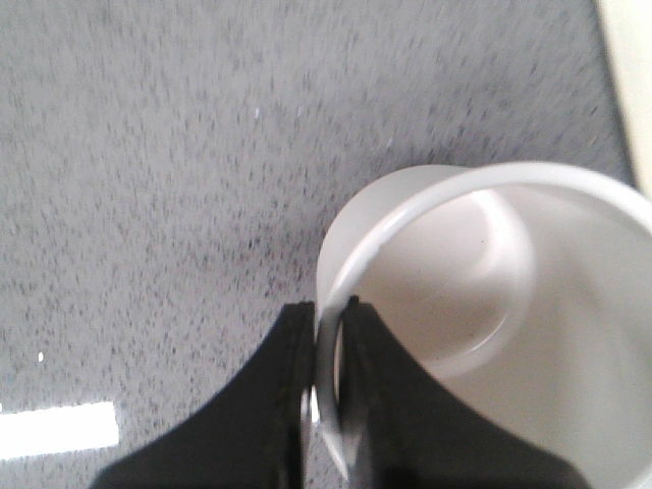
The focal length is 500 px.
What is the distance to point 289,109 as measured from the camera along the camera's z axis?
0.918ft

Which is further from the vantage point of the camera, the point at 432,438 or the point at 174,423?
the point at 174,423

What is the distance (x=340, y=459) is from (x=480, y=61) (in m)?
0.215

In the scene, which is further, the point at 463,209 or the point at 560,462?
the point at 463,209

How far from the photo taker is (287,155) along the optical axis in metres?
0.278

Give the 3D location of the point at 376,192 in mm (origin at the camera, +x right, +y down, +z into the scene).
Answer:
(23, -14, 234)

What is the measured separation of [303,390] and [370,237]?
38mm

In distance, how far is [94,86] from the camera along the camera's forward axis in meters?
0.306

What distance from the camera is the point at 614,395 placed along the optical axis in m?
0.146

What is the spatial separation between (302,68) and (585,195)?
19.6 cm

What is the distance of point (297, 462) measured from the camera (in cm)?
7.7

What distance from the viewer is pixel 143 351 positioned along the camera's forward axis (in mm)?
286

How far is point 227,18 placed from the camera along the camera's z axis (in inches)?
11.47

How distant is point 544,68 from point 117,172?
0.796 feet

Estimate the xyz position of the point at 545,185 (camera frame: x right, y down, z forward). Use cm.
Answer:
(5.4, -0.9, 12.5)

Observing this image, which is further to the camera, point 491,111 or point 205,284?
point 205,284

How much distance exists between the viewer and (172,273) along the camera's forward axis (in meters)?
0.286

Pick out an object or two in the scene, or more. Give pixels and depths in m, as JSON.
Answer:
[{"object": "bright white strip", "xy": [56, 430], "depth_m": 0.293}, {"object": "white mug", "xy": [489, 305], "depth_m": 0.200}, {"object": "plate", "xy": [626, 82], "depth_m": 0.242}]
